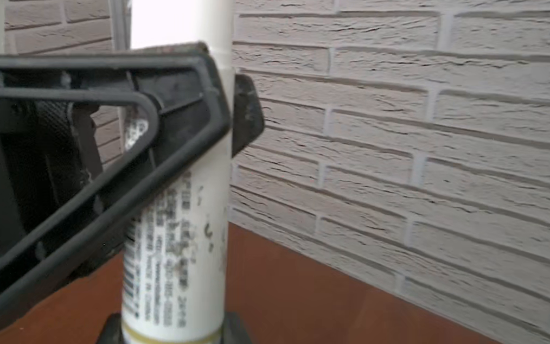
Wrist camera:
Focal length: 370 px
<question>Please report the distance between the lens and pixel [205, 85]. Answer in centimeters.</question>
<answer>6.4 cm.</answer>
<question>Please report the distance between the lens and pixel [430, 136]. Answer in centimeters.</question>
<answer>58.9 cm.</answer>
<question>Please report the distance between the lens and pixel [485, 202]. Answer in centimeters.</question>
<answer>59.0 cm.</answer>
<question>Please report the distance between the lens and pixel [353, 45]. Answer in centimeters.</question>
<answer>58.3 cm.</answer>
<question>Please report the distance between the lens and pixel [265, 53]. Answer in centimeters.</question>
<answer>64.9 cm.</answer>
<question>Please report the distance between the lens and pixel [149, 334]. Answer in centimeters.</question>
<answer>7.9 cm.</answer>
